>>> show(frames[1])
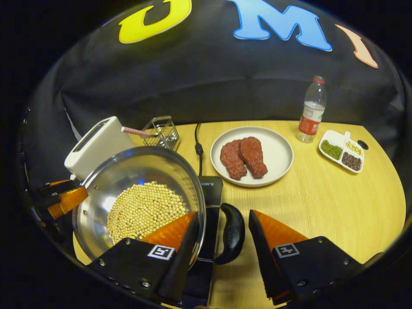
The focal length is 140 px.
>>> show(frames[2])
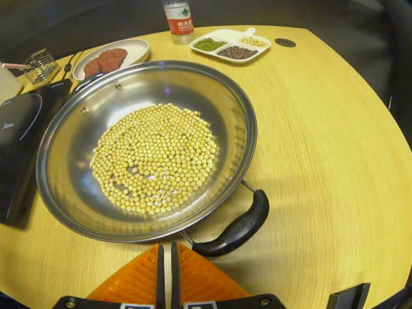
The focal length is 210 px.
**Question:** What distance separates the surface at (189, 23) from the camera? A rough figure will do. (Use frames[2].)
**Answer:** About 43 centimetres

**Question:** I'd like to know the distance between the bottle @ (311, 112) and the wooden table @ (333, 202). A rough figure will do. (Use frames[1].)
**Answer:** About 26 centimetres

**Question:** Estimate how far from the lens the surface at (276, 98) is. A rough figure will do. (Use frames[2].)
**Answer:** About 34 centimetres

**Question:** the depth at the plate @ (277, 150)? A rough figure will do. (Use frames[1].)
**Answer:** About 33 centimetres

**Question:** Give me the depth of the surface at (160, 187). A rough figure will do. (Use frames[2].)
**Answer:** About 23 centimetres

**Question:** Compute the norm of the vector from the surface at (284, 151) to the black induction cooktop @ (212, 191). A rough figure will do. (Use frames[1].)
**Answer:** About 23 centimetres

